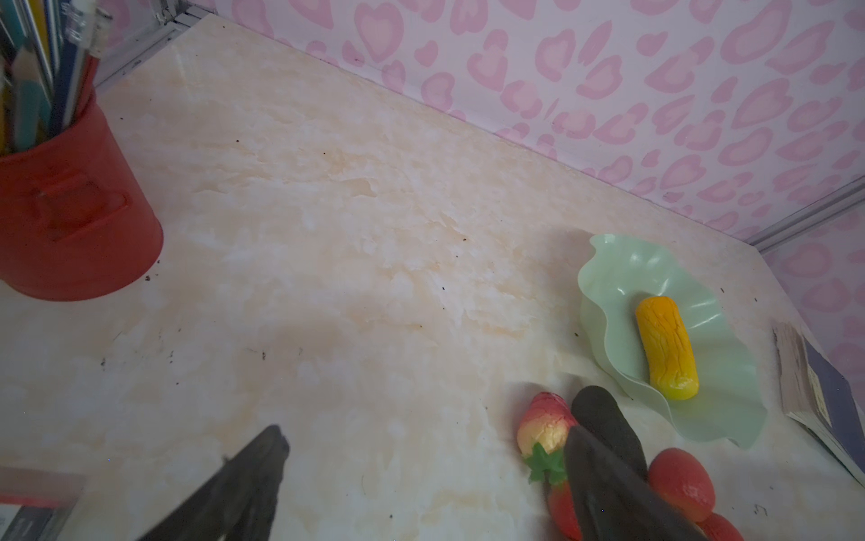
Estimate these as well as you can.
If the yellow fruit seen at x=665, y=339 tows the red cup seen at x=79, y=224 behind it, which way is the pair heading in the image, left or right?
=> right
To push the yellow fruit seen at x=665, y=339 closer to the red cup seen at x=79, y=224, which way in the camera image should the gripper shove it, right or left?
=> left
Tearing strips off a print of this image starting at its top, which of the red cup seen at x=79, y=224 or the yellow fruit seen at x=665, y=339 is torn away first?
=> the red cup
